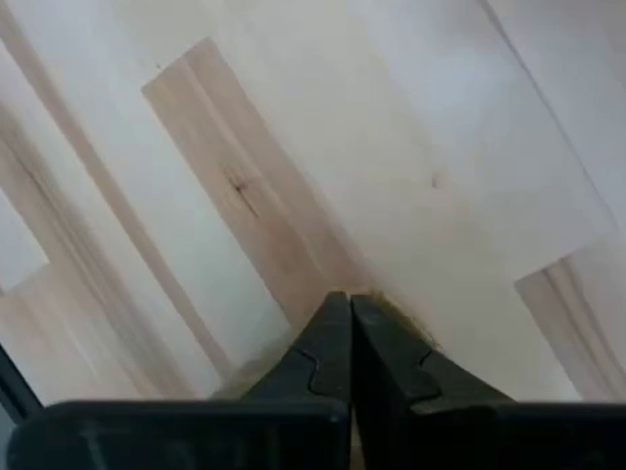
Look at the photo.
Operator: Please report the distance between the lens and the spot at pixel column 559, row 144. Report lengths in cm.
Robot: 16.9 centimetres
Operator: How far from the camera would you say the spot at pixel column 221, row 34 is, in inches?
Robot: 7.1 inches
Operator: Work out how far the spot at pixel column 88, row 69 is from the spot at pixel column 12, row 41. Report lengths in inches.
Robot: 1.5 inches
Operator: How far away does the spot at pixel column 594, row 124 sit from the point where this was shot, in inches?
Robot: 6.6 inches
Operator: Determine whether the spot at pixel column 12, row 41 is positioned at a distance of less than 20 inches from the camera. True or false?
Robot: True
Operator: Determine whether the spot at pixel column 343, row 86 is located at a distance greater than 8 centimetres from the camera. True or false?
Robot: True
